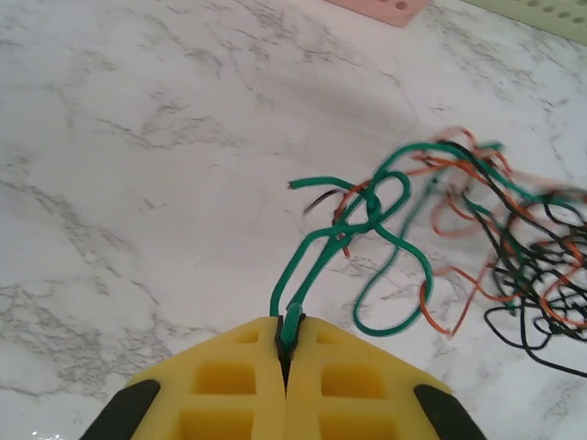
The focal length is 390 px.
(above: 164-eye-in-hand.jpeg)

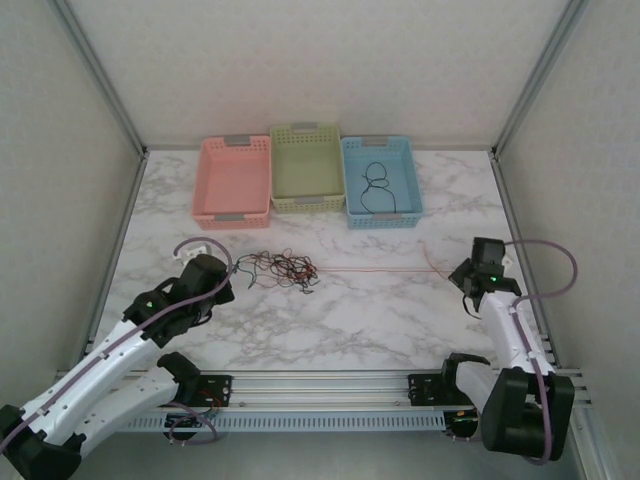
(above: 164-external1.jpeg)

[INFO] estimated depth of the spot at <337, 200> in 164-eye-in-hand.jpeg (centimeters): 25.7
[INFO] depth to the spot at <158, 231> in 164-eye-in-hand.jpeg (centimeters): 22.2
